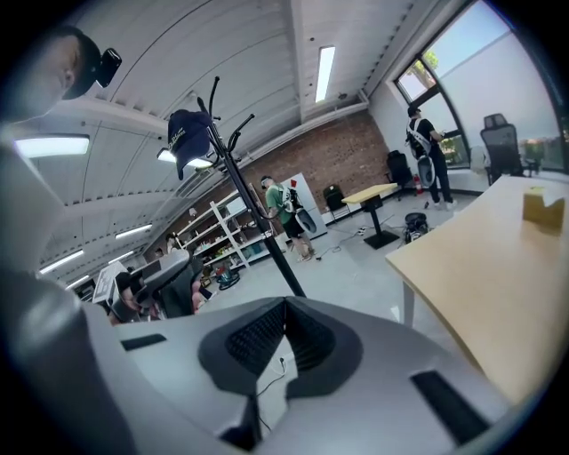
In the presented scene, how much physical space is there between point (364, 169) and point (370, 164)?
0.198 m

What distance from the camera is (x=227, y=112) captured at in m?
1.639

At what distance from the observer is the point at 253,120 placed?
2.176 metres

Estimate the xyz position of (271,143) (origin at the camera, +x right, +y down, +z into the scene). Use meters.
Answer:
(-0.360, -2.075, 2.806)

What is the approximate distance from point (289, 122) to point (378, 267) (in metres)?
3.595

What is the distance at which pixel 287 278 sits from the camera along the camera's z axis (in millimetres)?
597

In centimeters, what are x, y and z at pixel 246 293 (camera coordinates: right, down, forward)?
(-72.2, 111.2, 223.3)

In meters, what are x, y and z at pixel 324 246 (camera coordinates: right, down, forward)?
(0.711, 0.284, 2.510)

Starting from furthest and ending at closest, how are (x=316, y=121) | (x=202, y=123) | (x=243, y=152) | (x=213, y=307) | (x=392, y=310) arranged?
(x=243, y=152), (x=316, y=121), (x=213, y=307), (x=392, y=310), (x=202, y=123)

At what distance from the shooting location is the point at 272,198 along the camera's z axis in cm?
207.6

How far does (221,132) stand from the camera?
206.7cm

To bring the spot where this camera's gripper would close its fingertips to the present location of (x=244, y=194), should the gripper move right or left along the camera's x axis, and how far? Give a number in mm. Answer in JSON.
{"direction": "left", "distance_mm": 169}

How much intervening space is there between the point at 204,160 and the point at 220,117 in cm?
201.0

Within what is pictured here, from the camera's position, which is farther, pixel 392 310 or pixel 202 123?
pixel 392 310

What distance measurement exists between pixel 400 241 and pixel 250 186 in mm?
3485

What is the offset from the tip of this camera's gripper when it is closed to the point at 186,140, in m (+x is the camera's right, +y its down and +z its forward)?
(-0.265, -0.299, 0.164)

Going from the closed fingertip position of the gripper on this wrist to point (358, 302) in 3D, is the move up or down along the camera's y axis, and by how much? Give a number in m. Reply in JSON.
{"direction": "down", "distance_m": 0.591}

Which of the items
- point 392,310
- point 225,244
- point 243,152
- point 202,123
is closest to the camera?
point 202,123

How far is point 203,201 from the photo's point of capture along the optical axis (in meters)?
3.833

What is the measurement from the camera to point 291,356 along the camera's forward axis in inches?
32.63

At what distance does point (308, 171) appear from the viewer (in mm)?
3260

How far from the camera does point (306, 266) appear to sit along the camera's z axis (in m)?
2.164

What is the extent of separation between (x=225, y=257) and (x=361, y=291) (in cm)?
373.4

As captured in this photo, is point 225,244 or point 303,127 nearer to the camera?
point 303,127

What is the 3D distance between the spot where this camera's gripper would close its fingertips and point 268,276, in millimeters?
2515

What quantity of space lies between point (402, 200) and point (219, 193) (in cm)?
485.5
